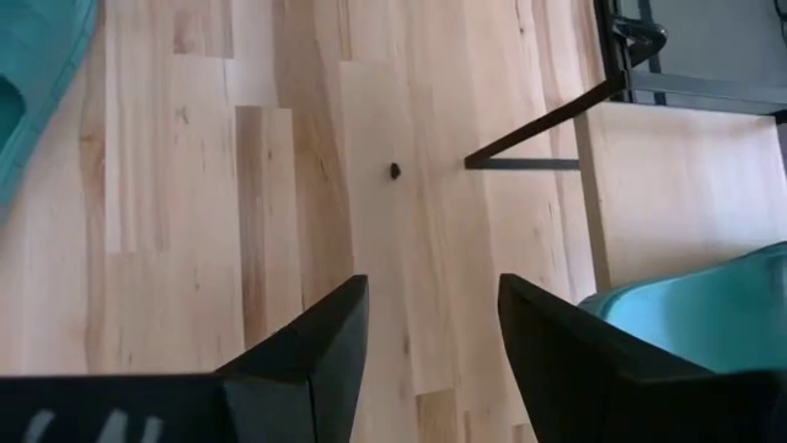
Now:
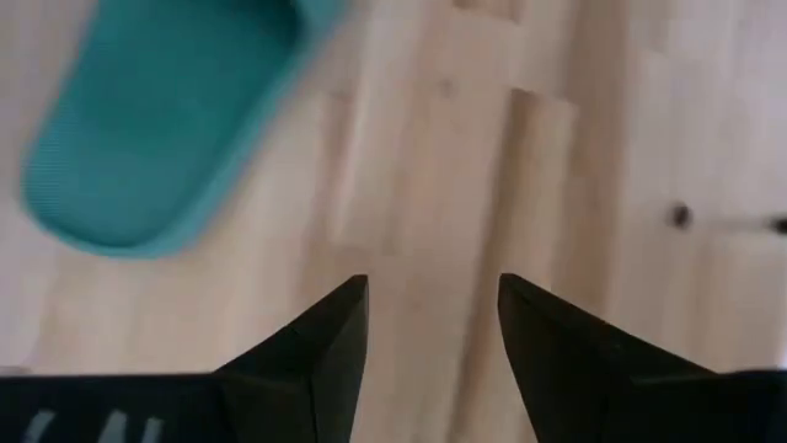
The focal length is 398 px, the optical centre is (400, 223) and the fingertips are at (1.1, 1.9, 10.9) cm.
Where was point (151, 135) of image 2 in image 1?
out of view
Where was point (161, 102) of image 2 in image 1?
out of view
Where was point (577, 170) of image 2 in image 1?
[303, 153]
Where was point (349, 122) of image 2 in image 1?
[102, 156]
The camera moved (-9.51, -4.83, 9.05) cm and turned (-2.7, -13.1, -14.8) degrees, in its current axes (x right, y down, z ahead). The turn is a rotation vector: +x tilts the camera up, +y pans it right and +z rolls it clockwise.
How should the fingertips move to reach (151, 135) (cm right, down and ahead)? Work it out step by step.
Same point in image 1: out of view, so can't triangulate
Estimated depth ≈ 18.7 cm
Right of the camera = (x - centre x) × depth / focal length = (151 - 400) × 18.7 / 398 = -11.7 cm
Down from the camera = (y - centre y) × depth / focal length = (135 - 223) × 18.7 / 398 = -4.1 cm
Offset = (right, down, depth) - fingertips = (-11.7, -4.1, 18.7) - (1.1, 1.9, 10.9) = (-12.8, -6.0, 7.8) cm
Is that point where the fingertips would close? no
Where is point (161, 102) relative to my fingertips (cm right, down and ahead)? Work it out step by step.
Same point in image 1: out of view, so can't triangulate
Estimated depth ≈ 18.8 cm
Right of the camera = (x - centre x) × depth / focal length = (161 - 400) × 18.8 / 398 = -11.3 cm
Down from the camera = (y - centre y) × depth / focal length = (102 - 223) × 18.8 / 398 = -5.7 cm
Offset = (right, down, depth) - fingertips = (-11.3, -5.7, 18.8) - (1.1, 1.9, 10.9) = (-12.4, -7.6, 7.9) cm
Is that point where the fingertips would close? no
